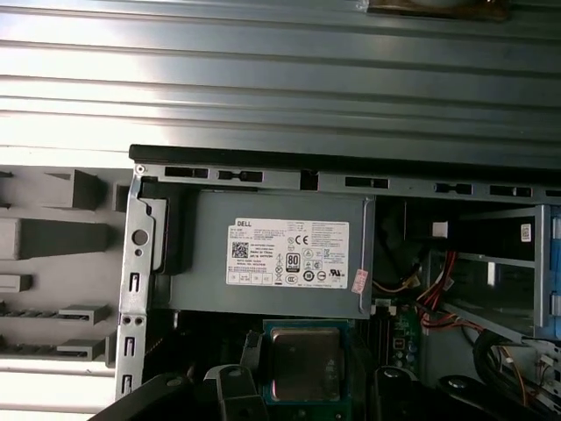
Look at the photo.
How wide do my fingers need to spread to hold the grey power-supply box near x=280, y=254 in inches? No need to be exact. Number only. 3
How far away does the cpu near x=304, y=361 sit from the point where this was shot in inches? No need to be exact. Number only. 6
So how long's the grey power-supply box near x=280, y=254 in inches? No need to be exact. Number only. 5
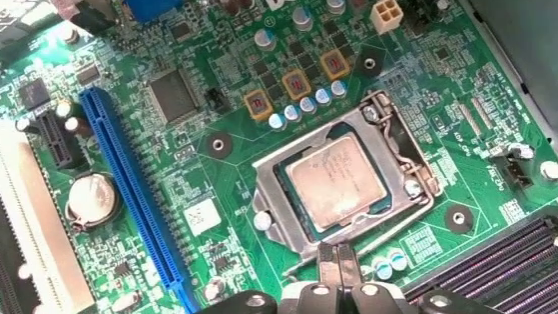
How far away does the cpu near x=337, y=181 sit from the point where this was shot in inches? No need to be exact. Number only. 6
